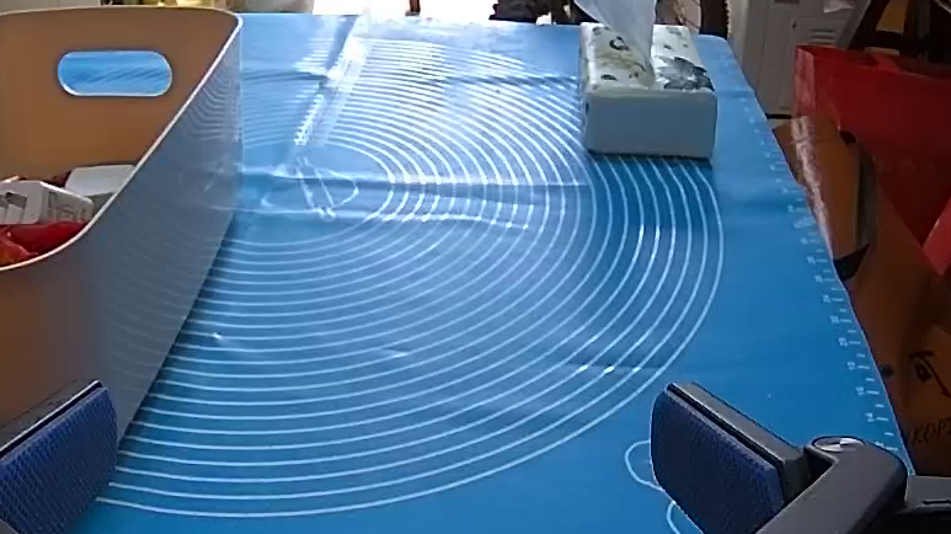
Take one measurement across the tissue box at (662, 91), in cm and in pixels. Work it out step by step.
True size: about 8.9 cm
Endpoints: (582, 90), (714, 92)
Size in pixels = sqrt((714 - 582)^2 + (92 - 90)^2) = 132 px
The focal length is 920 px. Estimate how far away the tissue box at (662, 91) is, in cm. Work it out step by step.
Depth = focal length * true size / size in pixels = 920 * 8.9 / 132 = 62.0 cm
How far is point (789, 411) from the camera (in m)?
0.39
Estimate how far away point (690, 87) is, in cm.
58.8
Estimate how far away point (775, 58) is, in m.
1.65
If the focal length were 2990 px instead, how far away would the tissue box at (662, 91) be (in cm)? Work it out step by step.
Depth = focal length * true size / size in pixels = 2990 * 8.9 / 132 = 201.6 cm
